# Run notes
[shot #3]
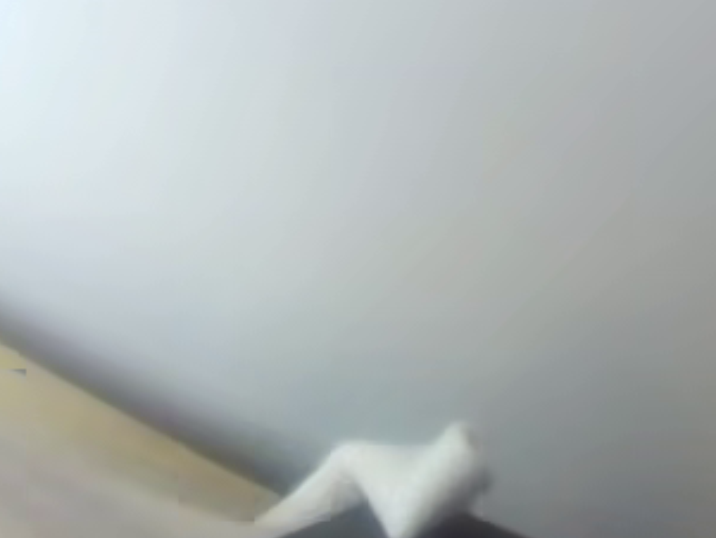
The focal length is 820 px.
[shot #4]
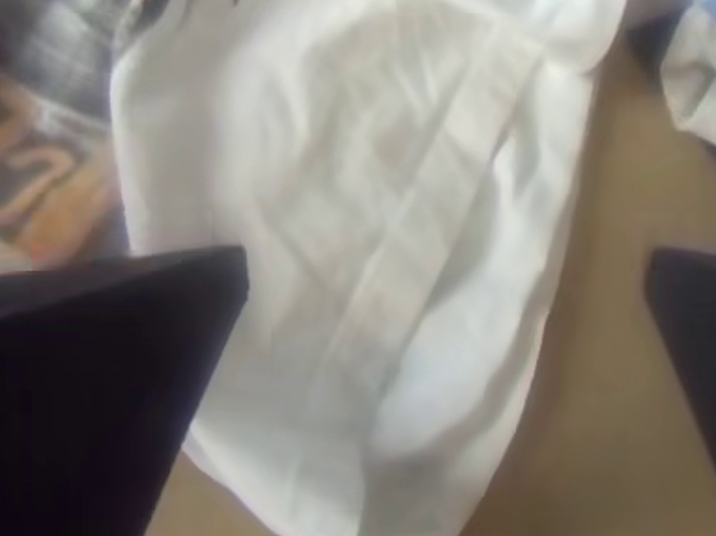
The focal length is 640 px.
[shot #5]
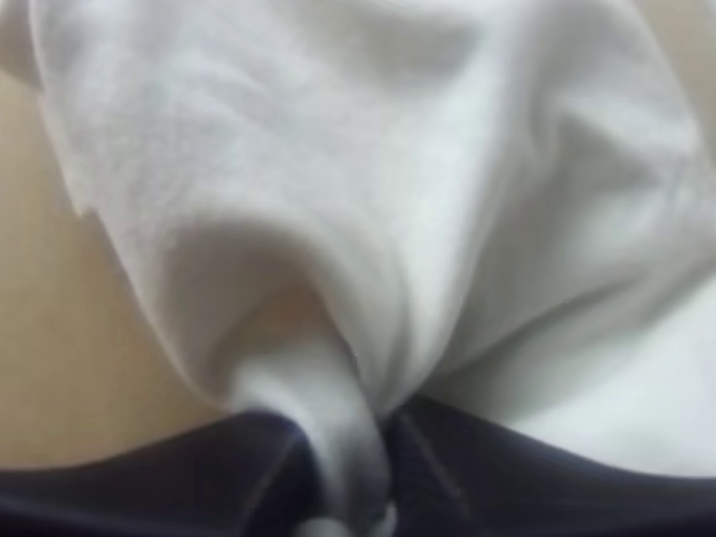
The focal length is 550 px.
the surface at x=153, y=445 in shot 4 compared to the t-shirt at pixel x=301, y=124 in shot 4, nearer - the surface at x=153, y=445 in shot 4
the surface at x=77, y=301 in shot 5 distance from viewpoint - 100 mm
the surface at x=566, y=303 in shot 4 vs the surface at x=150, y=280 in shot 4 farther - the surface at x=566, y=303 in shot 4
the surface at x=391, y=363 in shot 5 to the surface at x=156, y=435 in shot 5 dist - 49 mm
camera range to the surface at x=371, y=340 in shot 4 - 292 mm
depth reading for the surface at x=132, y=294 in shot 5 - 101 mm
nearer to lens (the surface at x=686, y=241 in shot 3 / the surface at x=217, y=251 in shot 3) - the surface at x=686, y=241 in shot 3
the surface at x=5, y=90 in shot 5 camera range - 98 mm
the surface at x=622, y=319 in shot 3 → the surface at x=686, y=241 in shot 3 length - 81 mm
